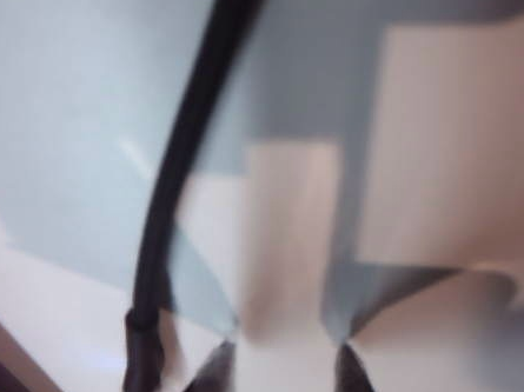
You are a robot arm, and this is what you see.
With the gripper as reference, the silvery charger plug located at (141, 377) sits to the left.
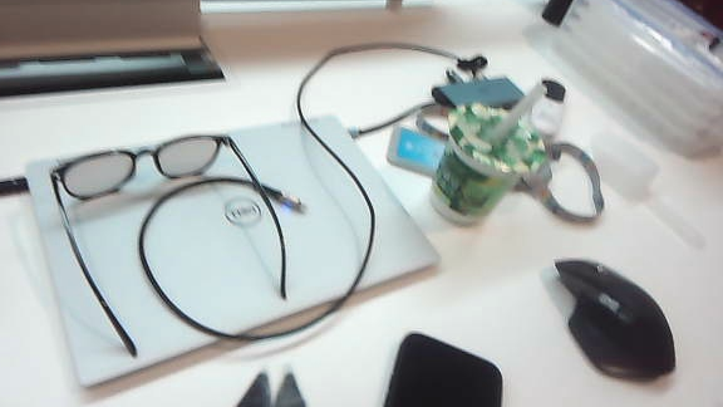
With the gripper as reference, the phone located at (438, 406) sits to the right.
